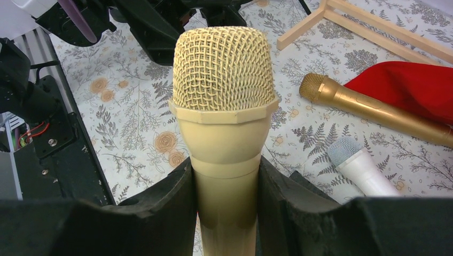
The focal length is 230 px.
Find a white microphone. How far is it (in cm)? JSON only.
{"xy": [351, 159], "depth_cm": 30.0}
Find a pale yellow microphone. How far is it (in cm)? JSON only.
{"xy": [224, 102], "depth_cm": 8.7}
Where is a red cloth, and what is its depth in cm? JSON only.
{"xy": [411, 85], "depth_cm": 33.0}
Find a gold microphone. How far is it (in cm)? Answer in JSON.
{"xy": [320, 90], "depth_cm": 35.8}
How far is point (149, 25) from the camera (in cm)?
22.8
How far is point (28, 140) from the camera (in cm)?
43.4
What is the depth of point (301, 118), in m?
0.388
